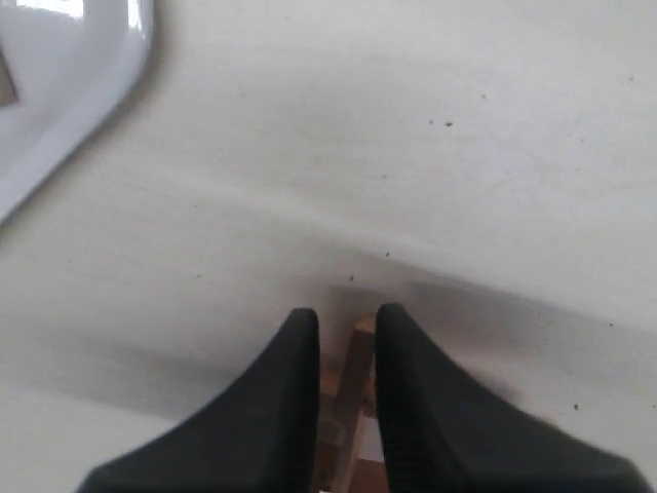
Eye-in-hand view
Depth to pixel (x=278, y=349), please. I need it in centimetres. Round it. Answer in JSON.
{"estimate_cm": 9}
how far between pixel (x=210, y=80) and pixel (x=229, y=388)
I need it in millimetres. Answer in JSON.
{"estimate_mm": 85}
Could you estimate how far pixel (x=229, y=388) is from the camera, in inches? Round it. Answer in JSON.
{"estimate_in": 3}
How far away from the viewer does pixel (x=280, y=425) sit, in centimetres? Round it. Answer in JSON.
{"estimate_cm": 7}
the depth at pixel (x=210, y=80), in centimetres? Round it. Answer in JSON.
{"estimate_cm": 13}
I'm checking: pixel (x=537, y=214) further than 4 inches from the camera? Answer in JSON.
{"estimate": true}
